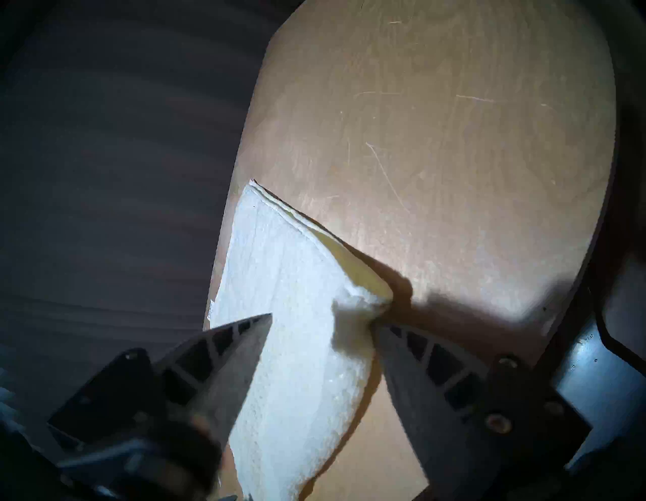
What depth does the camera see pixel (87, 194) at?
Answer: Approx. 0.814 m
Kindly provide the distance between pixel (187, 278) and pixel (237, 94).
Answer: Approx. 0.838 m
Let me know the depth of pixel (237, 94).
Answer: Approx. 0.916 m
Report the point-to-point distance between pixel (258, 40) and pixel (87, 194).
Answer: Approx. 0.907 m
